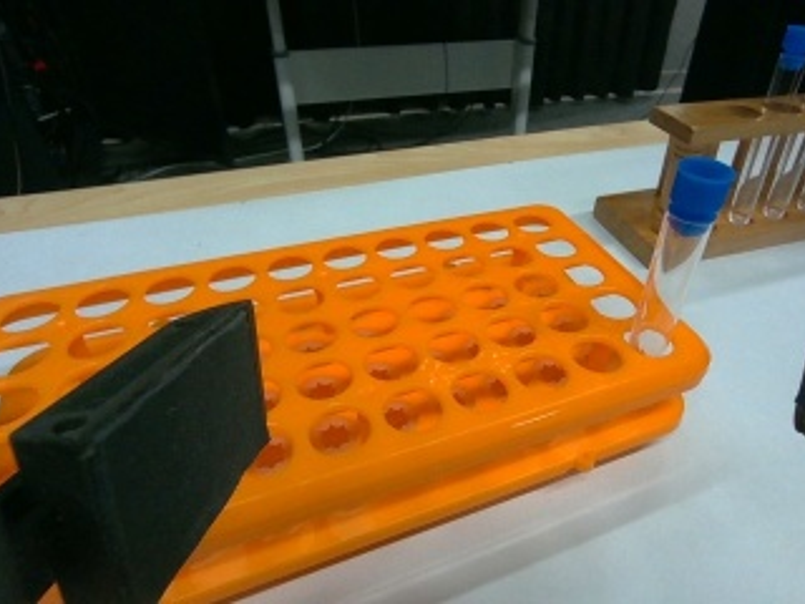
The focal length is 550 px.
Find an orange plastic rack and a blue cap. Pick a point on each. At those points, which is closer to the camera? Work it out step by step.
Orange plastic rack: at (461, 383), depth ≈ 18.1 cm
Blue cap: at (705, 177), depth ≈ 15.3 cm
Depths: 15.3 < 18.1
Closer to the camera: blue cap
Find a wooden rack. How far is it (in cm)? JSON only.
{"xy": [703, 124], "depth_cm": 27.6}
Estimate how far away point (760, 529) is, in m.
0.195
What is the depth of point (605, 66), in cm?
244.8
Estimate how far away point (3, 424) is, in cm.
16.2
